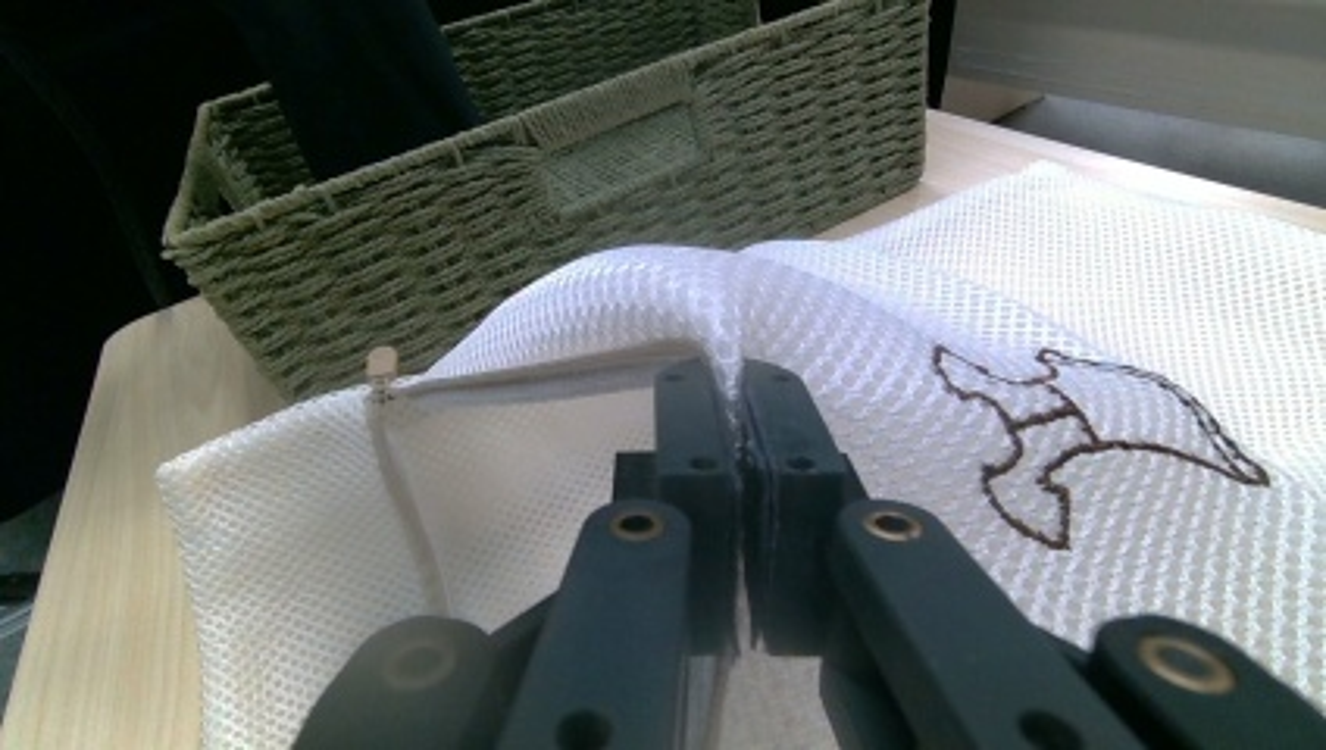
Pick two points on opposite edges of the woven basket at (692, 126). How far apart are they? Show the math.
Actual span ≈ 37.4 cm
Edge pixels: (189, 275), (922, 44)
Span in pixels = √((922 − 189)² + (275 − 44)²) = 769 px
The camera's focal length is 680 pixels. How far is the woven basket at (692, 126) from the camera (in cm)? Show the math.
Distance = focal length × actual span / span in pixels = 680 × 37.4 / 769 = 33.1 cm
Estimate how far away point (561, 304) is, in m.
0.176
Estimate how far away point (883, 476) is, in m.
0.170
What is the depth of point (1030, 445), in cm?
17.7
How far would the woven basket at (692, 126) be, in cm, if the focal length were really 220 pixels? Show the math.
Distance = focal length × actual span / span in pixels = 220 × 37.4 / 769 = 10.7 cm
